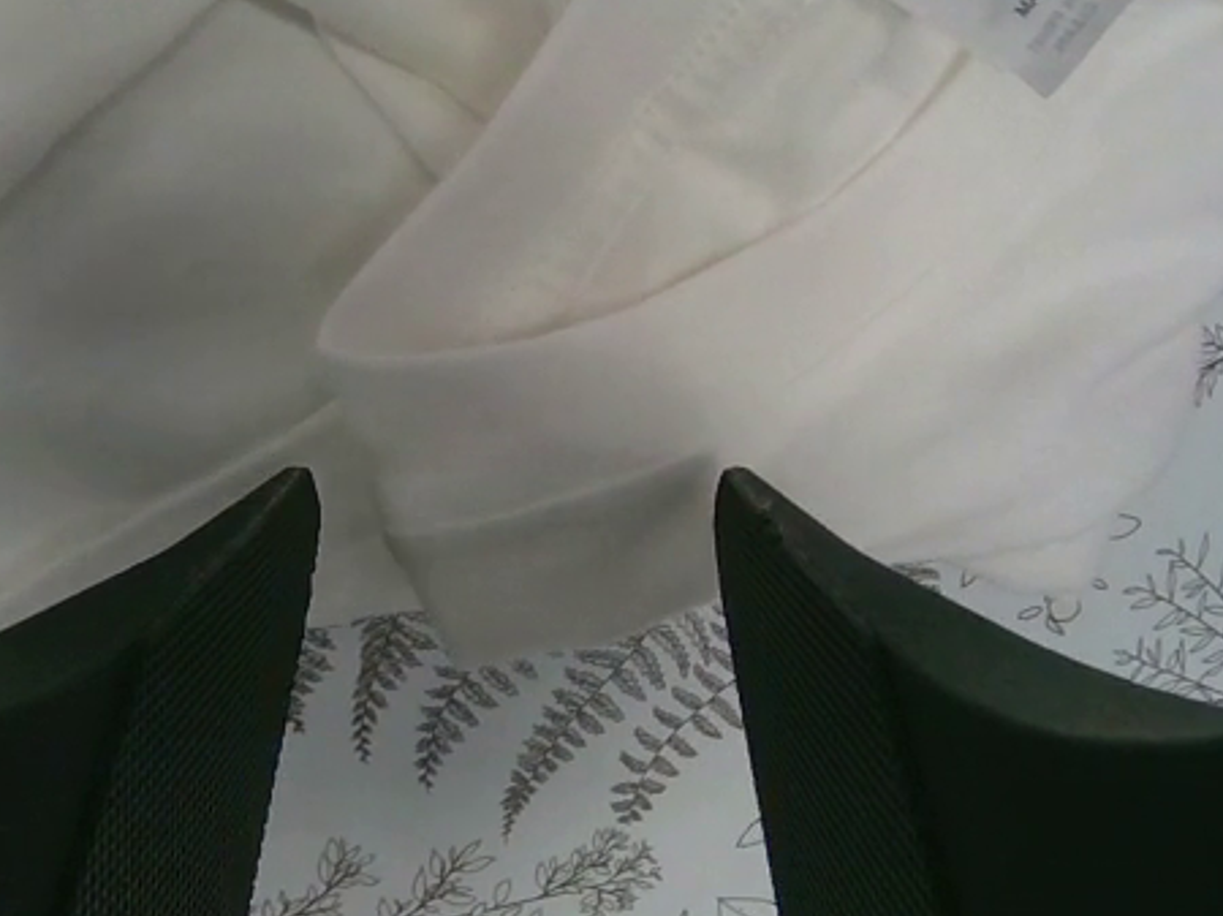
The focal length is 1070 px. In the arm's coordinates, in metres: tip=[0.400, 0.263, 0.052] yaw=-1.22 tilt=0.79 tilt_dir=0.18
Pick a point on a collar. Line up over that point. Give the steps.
Collar: pixel (550, 265)
Going straight down, the gripper lands at: (508, 488)
Offset right in the image: about 0.007 m
Offset up in the image: about 0.031 m
Image right, in the arm's axes = (cos(yaw), sin(yaw)) = (cos(-1.22), sin(-1.22)) = (0.344, -0.939)
Image up, in the arm's axes = (-sin(yaw), cos(yaw)) = (0.939, 0.344)
Move = offset right * image right + offset up * image up = 0.007 * (0.344, -0.939) + 0.031 * (0.939, 0.344) = (0.032, 0.004) m
New position = tip + move = (0.400, 0.263) + (0.032, 0.004) = (0.432, 0.267) m
Length of the move = sqrt(0.032^2 + 0.004^2) = 0.032 m
Already lined up (within 0.02 m)? 0.032 >= 0.02, so no
